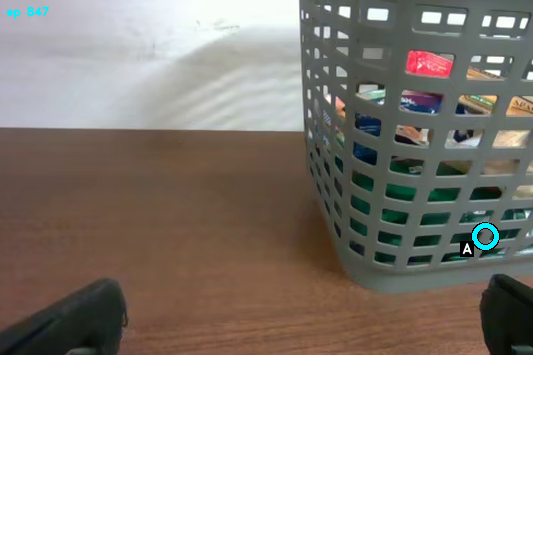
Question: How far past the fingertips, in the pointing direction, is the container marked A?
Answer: ~166 mm.

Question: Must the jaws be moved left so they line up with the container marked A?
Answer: Nope.

